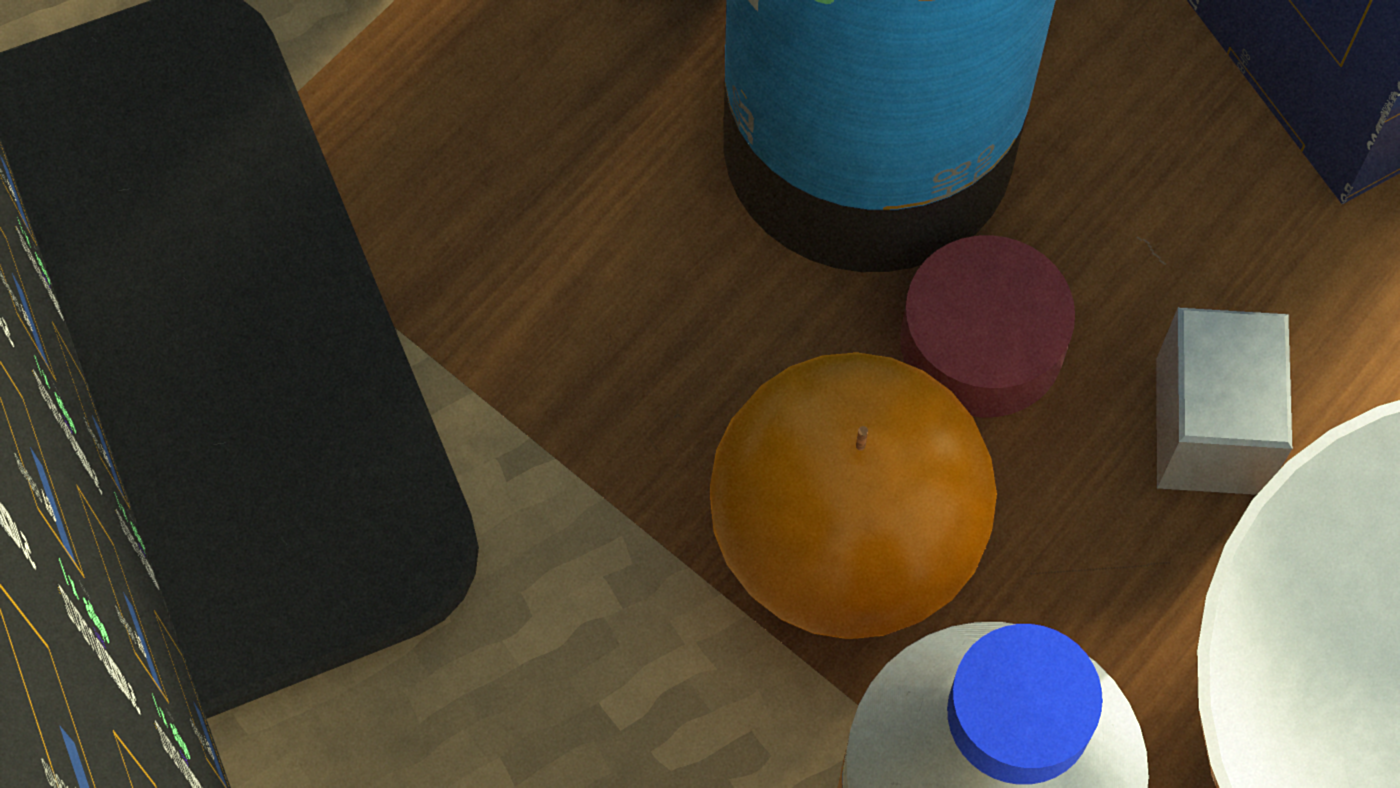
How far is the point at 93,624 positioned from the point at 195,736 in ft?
0.403

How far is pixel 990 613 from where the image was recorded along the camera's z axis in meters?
0.697

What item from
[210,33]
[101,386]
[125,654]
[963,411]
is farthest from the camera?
[210,33]

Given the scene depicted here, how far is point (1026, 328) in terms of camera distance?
708 millimetres

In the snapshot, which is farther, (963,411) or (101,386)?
(101,386)

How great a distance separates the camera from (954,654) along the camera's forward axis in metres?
0.542

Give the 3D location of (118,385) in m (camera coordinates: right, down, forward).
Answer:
(-0.165, -0.002, 0.712)

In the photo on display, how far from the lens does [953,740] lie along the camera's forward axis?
1.704 ft

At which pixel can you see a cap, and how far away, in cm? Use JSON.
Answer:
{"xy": [989, 323], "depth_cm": 70.8}

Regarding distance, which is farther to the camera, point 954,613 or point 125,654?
point 954,613

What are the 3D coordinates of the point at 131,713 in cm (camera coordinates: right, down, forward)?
(-9.6, 5.4, 42.4)

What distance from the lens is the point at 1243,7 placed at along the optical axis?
744 mm

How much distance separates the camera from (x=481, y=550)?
704 millimetres

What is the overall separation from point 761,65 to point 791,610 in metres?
0.144

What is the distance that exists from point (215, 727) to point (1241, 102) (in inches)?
13.99

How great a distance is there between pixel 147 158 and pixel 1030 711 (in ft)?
1.175

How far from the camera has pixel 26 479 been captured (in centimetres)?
40.2

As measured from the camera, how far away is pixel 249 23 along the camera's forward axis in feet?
2.493
